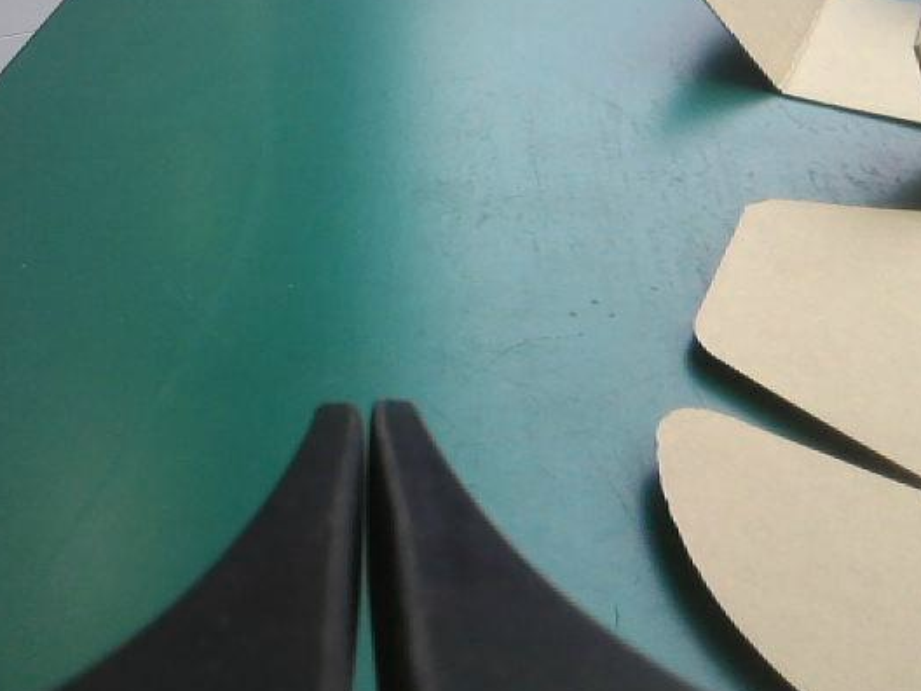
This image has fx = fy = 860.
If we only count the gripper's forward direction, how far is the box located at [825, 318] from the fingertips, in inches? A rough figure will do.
10 in.
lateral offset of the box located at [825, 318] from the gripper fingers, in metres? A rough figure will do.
Right: 0.21 m.
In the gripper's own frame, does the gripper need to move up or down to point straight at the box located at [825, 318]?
Down.
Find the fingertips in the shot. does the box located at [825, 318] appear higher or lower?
Higher.
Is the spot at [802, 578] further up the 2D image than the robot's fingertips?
No.
